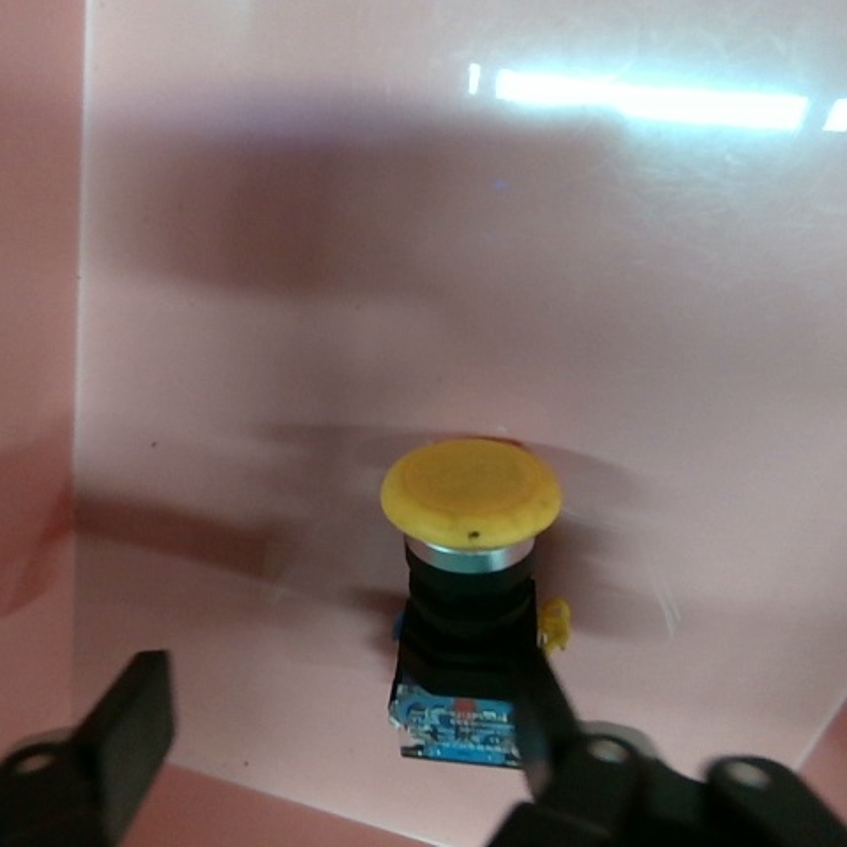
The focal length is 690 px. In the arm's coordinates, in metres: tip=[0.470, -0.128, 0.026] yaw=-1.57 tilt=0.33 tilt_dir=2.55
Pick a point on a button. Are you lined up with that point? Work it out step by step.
Button: pixel (468, 530)
Going straight down, the gripper lands at: (366, 601)
Error right in the picture ≈ 0.029 m
Error up in the picture ≈ 0.045 m
Picture right, in the arm's axes = (cos(yaw), sin(yaw)) = (cos(-1.57), sin(-1.57)) = (0.001, -1.000)
Picture up, in the arm's axes = (-sin(yaw), cos(yaw)) = (1.000, 0.001)
Move = error right · picture right + error up · picture up = 0.029 · (0.001, -1.000) + 0.045 · (1.000, 0.001) = (0.045, -0.029) m
New position = tip + move = (0.470, -0.128) + (0.045, -0.029) = (0.515, -0.157) m
Length of the move = √(0.045² + (-0.029)²) = 0.054 m
Lined up (within 0.02 m)? 0.054 ≥ 0.02, so no
